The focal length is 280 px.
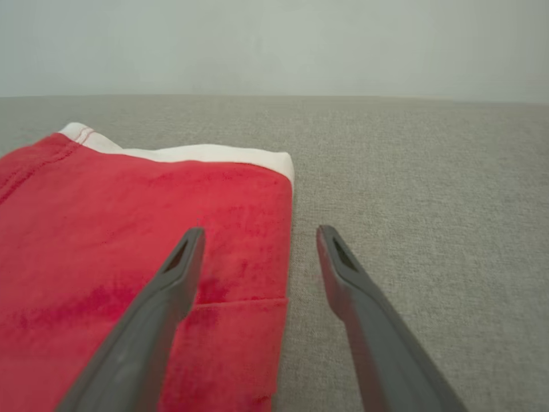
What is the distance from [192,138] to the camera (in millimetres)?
280

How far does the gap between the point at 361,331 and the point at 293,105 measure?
0.984 feet

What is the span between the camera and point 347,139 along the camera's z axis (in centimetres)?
27.1

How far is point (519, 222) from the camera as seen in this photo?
19.4 cm

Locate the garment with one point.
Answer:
(93, 269)

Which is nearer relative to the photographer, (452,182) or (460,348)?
(460,348)

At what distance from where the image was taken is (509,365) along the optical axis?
13.5cm

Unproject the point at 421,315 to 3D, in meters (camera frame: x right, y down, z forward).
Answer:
(0.079, 0.059, 0.152)

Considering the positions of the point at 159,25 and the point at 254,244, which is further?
the point at 159,25

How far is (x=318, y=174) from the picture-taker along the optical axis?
232 mm

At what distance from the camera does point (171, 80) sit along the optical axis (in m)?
0.502

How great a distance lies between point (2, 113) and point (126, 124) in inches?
8.07

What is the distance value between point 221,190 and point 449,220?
16.0cm

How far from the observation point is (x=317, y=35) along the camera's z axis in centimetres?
41.5

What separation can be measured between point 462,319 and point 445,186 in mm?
108

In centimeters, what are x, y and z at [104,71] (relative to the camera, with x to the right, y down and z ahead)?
(-31.5, -25.0, 50.6)

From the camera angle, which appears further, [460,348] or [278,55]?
[278,55]

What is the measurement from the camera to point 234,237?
170 mm
